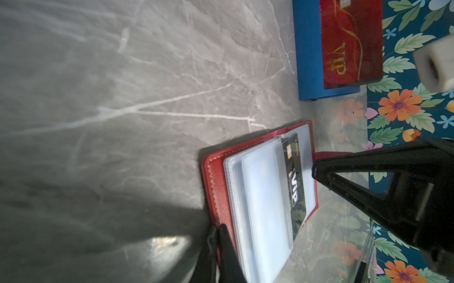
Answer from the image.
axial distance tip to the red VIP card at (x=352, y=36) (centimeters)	12.1
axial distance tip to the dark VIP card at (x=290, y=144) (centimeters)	6.4
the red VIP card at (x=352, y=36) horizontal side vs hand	right
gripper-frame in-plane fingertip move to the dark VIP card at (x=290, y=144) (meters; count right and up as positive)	[0.064, 0.021]
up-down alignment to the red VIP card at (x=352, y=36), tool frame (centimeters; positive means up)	10.5
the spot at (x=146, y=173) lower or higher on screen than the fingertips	higher
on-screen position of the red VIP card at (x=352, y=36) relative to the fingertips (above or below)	above
